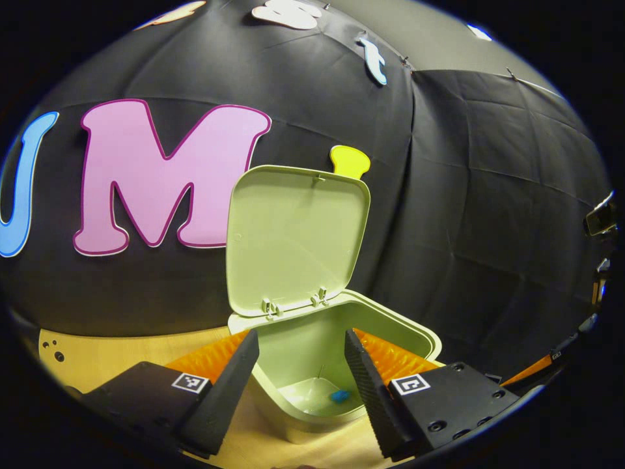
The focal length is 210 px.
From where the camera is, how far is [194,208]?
12.67 inches

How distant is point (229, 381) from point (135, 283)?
1.236ft

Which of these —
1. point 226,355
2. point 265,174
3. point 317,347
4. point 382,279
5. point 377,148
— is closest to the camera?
point 226,355

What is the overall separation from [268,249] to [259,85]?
1.202 feet

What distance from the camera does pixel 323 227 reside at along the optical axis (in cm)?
25.9

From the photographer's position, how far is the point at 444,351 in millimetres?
604

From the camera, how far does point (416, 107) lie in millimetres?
682

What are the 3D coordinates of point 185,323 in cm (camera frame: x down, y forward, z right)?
(24.3, 39.3, -30.5)

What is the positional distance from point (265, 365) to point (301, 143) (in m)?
0.495

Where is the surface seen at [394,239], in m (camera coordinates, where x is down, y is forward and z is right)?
(0.020, 0.790, 0.327)

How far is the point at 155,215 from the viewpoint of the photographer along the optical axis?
0.920 ft

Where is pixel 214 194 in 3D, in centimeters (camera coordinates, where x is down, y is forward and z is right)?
(-8.3, 33.7, -17.3)

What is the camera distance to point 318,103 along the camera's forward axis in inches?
15.83

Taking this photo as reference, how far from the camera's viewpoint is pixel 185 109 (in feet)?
0.798

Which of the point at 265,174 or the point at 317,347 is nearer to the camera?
the point at 265,174

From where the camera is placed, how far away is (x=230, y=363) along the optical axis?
0.267ft

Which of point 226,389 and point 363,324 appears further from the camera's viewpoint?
point 363,324

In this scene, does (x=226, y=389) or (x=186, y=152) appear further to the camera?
(x=186, y=152)

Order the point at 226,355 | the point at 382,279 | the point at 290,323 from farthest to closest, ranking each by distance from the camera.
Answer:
1. the point at 382,279
2. the point at 290,323
3. the point at 226,355

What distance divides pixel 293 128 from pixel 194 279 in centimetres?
41.5

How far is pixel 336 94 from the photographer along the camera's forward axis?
423 millimetres

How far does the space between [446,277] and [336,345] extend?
565 mm

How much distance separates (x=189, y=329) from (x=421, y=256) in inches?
32.12
